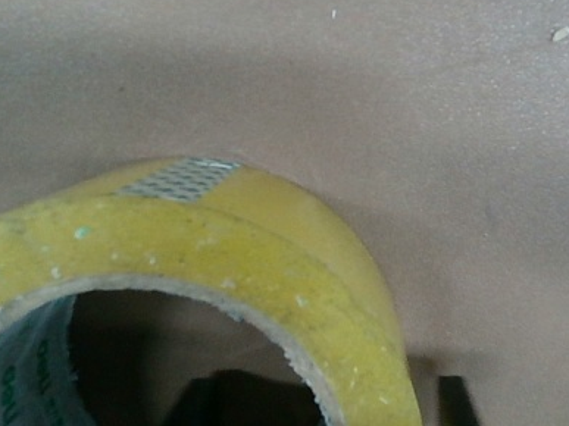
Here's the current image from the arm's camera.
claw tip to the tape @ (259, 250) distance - 3.2 inches
